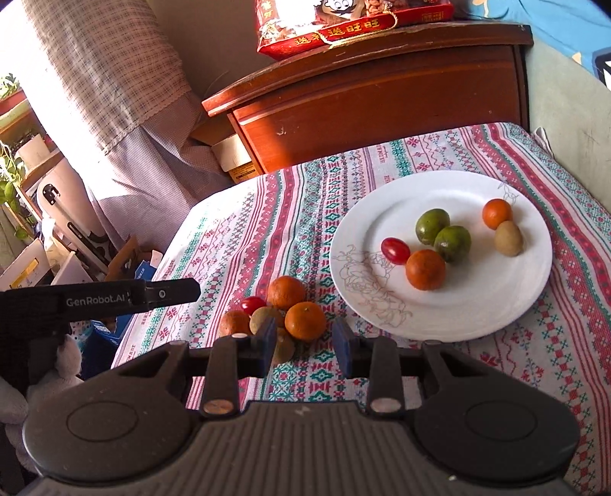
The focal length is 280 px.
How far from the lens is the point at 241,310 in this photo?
0.799 ft

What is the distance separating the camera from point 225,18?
0.558 m

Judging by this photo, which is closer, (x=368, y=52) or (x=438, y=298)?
(x=438, y=298)

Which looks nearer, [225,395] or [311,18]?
[225,395]

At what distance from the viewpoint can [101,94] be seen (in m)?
0.404

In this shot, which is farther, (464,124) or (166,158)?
(166,158)

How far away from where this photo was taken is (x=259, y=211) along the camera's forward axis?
15.30 inches

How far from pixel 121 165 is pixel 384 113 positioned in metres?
0.535

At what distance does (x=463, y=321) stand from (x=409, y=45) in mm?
311

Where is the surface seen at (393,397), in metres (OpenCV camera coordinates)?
(0.022, 0.034, 0.060)

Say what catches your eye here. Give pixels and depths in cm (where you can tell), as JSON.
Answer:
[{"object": "plate", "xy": [497, 305], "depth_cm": 16.1}, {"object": "matt woven tablecloth", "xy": [554, 362]}, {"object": "tomato", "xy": [395, 251], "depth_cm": 22.3}, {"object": "oranges", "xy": [425, 269], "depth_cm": 18.9}]

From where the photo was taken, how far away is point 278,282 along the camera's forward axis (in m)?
0.242

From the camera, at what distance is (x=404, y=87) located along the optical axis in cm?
30.7

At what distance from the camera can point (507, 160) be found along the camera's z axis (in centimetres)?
26.1

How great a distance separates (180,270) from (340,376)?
26.9 cm

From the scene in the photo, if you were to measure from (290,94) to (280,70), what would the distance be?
42mm

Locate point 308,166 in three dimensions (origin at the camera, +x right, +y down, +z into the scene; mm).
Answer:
(10, -128, 392)

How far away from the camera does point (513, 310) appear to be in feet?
0.488
